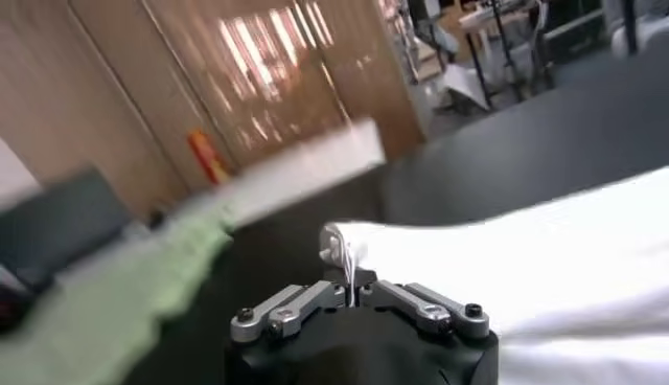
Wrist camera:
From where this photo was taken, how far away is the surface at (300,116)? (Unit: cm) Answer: 135.1 cm
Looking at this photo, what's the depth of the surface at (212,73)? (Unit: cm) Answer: 128.1 cm
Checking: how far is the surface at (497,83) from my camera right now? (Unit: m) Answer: 3.221 m
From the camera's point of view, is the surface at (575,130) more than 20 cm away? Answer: yes
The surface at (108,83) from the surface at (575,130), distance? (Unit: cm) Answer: 162.1 cm
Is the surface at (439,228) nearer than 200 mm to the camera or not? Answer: no
